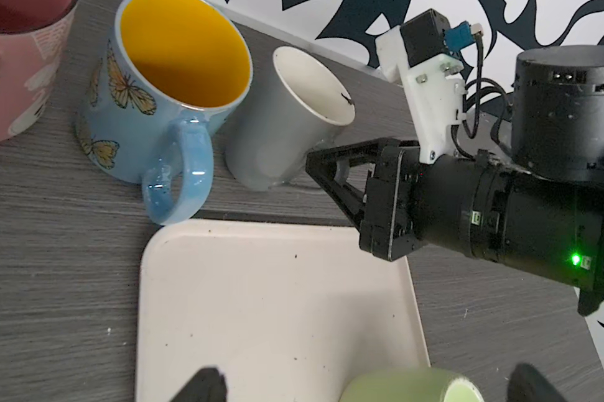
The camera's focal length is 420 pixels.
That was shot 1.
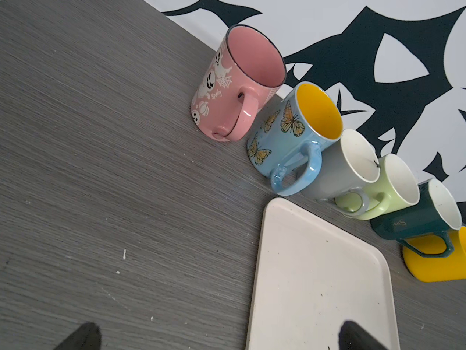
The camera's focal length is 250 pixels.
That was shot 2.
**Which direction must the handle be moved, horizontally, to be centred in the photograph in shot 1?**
right

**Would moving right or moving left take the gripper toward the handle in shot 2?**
right

